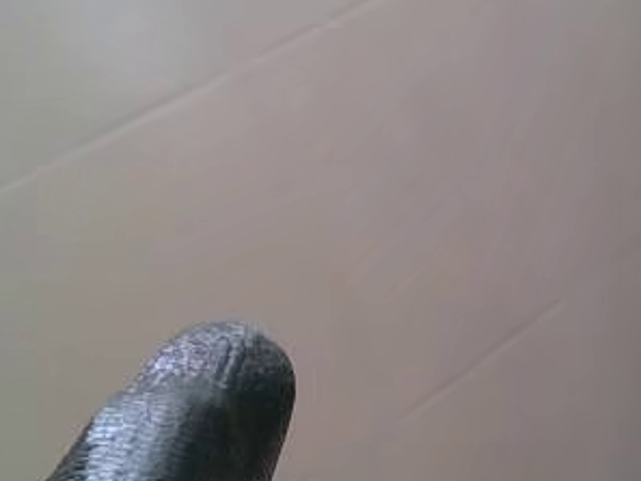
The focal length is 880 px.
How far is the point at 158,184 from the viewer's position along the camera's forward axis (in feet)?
1.329

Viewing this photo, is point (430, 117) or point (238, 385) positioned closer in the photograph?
point (238, 385)

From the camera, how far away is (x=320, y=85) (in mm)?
422

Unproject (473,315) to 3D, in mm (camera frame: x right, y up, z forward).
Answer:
(95, -47, 537)

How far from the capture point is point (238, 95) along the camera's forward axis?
1.329 ft

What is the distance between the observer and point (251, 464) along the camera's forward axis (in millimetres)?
90

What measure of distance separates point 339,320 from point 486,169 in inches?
4.63

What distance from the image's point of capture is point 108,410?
3.20 inches

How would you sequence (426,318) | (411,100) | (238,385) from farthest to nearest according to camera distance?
(426,318) > (411,100) > (238,385)

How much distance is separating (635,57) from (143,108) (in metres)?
0.294

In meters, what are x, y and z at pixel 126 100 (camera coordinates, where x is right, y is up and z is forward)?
(-0.078, 0.057, 0.383)

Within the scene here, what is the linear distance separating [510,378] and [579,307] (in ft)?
0.224

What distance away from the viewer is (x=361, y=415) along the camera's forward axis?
1.725ft

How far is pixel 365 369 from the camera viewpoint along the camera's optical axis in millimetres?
511

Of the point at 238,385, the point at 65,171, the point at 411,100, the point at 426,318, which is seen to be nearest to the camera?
the point at 238,385

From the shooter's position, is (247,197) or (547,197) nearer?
(247,197)

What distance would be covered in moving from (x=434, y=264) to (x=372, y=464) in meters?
0.137

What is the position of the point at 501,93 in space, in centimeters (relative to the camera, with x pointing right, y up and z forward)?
(9.9, 8.0, 47.6)

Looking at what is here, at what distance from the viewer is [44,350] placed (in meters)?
0.411

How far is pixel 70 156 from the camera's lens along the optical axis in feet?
1.251

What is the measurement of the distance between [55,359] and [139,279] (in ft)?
0.165

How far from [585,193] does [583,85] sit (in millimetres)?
74

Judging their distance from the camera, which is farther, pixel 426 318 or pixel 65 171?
pixel 426 318
